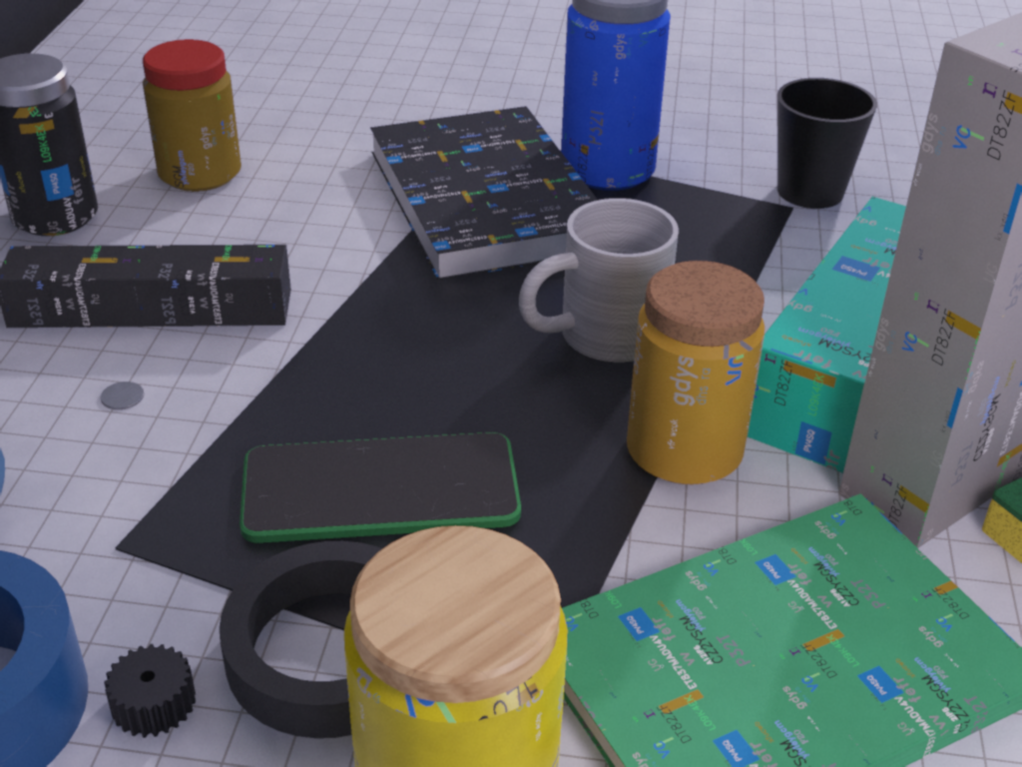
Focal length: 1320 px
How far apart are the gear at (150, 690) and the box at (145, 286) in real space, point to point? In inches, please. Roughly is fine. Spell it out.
Twelve inches.
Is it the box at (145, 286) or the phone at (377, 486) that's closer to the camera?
The phone.
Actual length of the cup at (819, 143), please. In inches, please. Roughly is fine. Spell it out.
Four inches.
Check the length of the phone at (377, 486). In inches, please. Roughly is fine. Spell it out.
Six inches.
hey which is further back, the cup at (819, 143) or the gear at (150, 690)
The cup.
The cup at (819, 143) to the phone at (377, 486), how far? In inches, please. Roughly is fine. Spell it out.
Seventeen inches.
